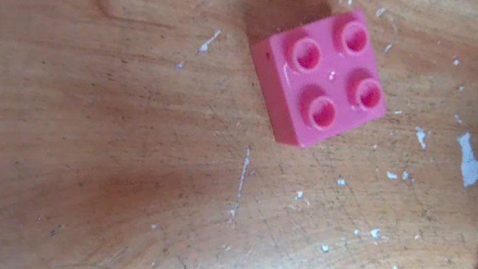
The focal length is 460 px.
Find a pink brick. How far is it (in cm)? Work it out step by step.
Pixel: (316, 64)
Edge pixels: (306, 26), (337, 133)
Size in pixels = √((337 - 306)² + (133 - 26)²) = 111 px
Actual size ≈ 3.1 cm
Distance from the camera = focal length · actual size / size in pixels = 460 · 3.1 / 111 = 12.8 cm
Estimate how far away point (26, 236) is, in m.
0.128
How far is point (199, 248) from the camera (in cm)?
14.5
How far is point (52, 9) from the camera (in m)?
0.126
